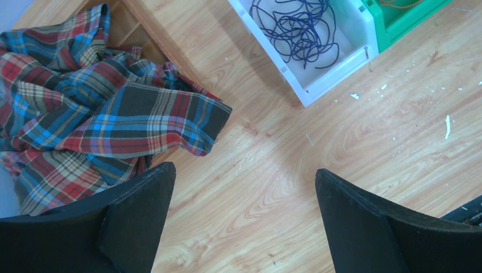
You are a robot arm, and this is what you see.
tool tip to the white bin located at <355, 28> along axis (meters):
0.234
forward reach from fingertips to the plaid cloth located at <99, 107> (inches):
5.2
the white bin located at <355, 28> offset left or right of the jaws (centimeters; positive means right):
+14.0
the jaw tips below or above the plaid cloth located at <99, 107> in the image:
below
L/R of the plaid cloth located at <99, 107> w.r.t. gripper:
left
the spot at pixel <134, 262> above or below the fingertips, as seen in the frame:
below
